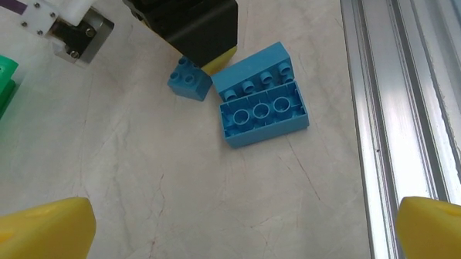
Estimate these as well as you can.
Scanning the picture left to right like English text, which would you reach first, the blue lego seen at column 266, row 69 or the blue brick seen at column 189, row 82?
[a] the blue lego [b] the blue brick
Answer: b
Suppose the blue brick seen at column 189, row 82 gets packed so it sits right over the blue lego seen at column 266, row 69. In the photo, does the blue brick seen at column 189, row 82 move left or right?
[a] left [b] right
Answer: b
